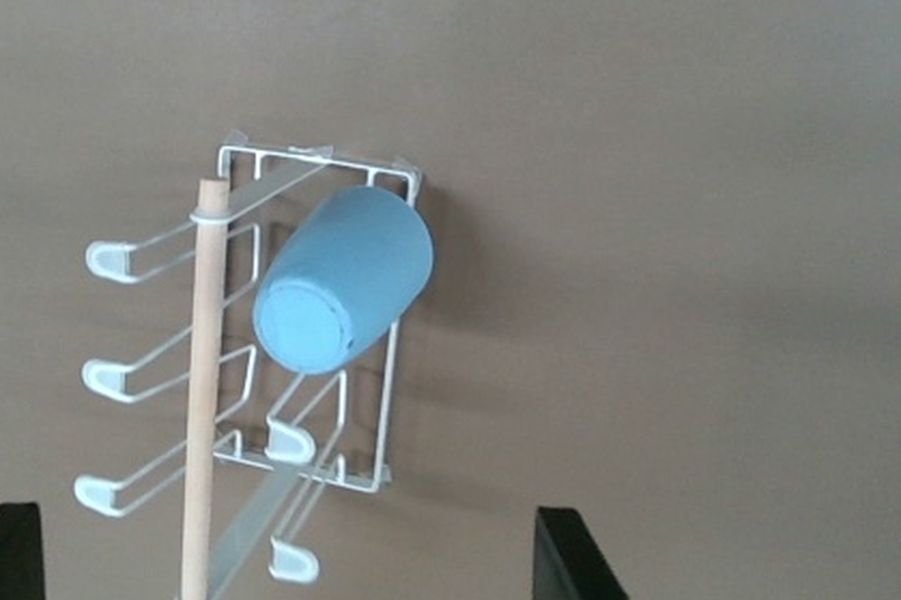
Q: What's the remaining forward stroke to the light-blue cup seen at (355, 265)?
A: Still 25.0cm.
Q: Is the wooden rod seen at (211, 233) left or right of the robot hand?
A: Left for the wooden rod seen at (211, 233).
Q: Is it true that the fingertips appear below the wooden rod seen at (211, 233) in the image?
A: Yes.
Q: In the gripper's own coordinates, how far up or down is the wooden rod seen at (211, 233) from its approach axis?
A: It's 4.6cm up.
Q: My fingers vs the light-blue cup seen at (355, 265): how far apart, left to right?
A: Looks like 1.8cm to the right.
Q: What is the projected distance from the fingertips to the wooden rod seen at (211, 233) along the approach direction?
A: 22.7cm forward.
